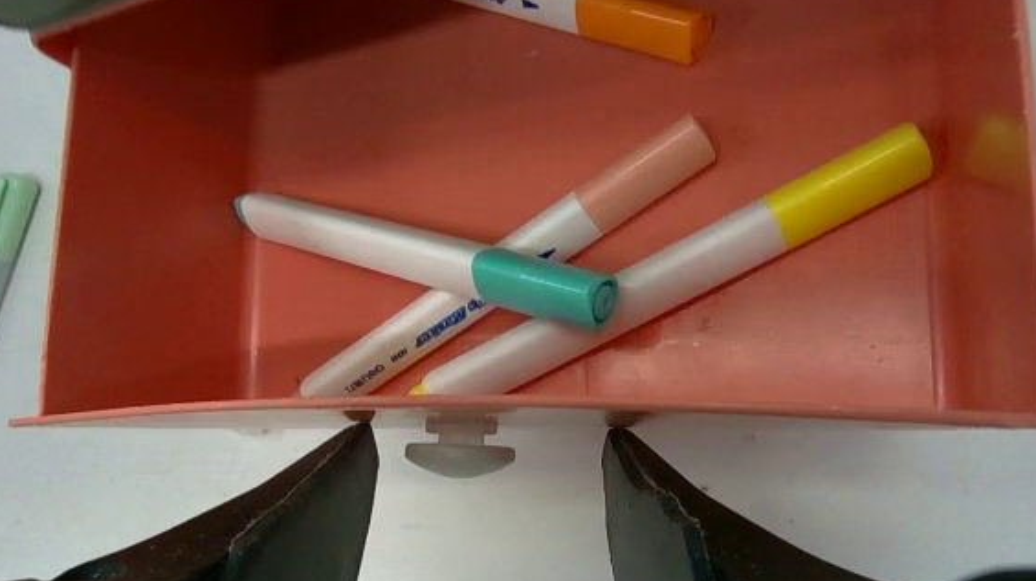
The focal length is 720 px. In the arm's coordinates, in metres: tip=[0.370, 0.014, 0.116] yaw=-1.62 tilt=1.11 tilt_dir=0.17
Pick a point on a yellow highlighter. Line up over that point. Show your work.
Yellow highlighter: at (886, 167)
Spot straight below the gripper: (536, 453)
Offset right in the picture: about 0.079 m
Offset up in the picture: about 0.056 m
Picture right, in the arm's axes = (cos(yaw), sin(yaw)) = (cos(-1.62), sin(-1.62)) = (-0.049, -0.999)
Picture up, in the arm's axes = (-sin(yaw), cos(yaw)) = (0.999, -0.049)
Move = offset right * picture right + offset up * picture up = 0.079 * (-0.049, -0.999) + 0.056 * (0.999, -0.049) = (0.052, -0.082) m
Target = tip + move = (0.370, 0.014) + (0.052, -0.082) = (0.422, -0.068) m
Distance to move = sqrt(0.052^2 + (-0.082)^2) = 0.097 m
Lined up before moving (within 0.02 m)? 0.097 >= 0.02, so no
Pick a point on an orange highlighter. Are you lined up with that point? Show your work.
Orange highlighter: at (666, 30)
Spot straight below the gripper: (536, 453)
Offset right in the picture: about 0.037 m
Offset up in the picture: about 0.096 m
Picture right, in the arm's axes = (cos(yaw), sin(yaw)) = (cos(-1.62), sin(-1.62)) = (-0.049, -0.999)
Picture up, in the arm's axes = (-sin(yaw), cos(yaw)) = (0.999, -0.049)
Move = offset right * picture right + offset up * picture up = 0.037 * (-0.049, -0.999) + 0.096 * (0.999, -0.049) = (0.094, -0.042) m
Target = tip + move = (0.370, 0.014) + (0.094, -0.042) = (0.464, -0.028) m
Distance to move = sqrt(0.094^2 + (-0.042)^2) = 0.103 m
Lined up (within 0.02 m)? 0.103 >= 0.02, so no
